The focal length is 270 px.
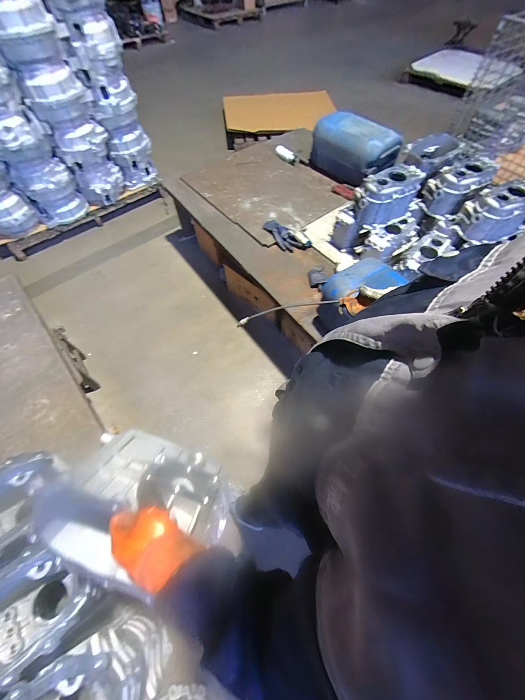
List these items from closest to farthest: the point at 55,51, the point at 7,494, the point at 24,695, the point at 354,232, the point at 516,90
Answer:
the point at 24,695 < the point at 7,494 < the point at 354,232 < the point at 55,51 < the point at 516,90

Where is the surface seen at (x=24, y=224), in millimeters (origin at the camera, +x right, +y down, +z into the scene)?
(-1565, -821, 1746)

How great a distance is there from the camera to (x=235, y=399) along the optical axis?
4.648ft

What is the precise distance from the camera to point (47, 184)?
169.8 centimetres

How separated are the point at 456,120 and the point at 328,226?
138.1cm

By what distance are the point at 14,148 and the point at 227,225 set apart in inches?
50.23

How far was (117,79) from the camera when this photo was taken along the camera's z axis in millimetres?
1506

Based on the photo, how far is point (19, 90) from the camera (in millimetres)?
1315

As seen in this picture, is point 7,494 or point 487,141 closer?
point 7,494

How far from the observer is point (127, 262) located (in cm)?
180.1

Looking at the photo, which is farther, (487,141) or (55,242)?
(55,242)

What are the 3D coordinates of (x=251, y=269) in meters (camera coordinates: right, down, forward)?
(-0.051, -0.380, 1.260)

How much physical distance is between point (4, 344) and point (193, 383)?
80.7 cm

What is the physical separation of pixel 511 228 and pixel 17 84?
7.639ft

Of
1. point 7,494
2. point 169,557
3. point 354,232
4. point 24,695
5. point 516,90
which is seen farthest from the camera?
point 516,90

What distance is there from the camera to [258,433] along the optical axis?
1349 millimetres

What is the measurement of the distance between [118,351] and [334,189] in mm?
1508

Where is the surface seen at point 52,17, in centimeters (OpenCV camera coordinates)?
(-96.4, -153.1, 122.4)

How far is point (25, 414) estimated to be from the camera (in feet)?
3.222

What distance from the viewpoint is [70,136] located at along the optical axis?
5.202 feet

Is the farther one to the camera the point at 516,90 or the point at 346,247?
the point at 516,90

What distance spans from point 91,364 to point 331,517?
5.405 feet

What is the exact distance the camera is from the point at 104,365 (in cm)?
148.6
